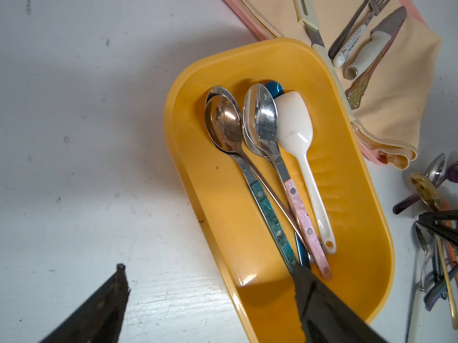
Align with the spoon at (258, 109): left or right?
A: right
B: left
A: right
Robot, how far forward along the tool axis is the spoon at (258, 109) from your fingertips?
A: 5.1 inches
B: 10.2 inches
A: 5.1 inches
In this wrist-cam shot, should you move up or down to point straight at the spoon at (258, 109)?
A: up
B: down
A: up
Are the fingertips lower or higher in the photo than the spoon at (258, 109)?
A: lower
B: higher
A: lower
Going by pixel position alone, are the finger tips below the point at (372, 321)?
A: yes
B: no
B: no
